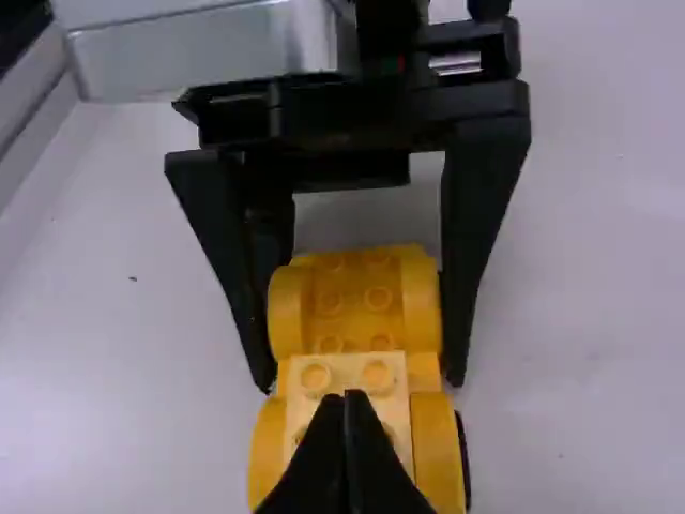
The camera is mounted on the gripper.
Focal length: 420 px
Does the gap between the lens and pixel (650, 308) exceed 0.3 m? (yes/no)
No
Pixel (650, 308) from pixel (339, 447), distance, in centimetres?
12.9
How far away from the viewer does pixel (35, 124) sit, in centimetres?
26.1
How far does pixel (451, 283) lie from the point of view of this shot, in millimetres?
119
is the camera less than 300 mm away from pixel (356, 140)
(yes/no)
Yes
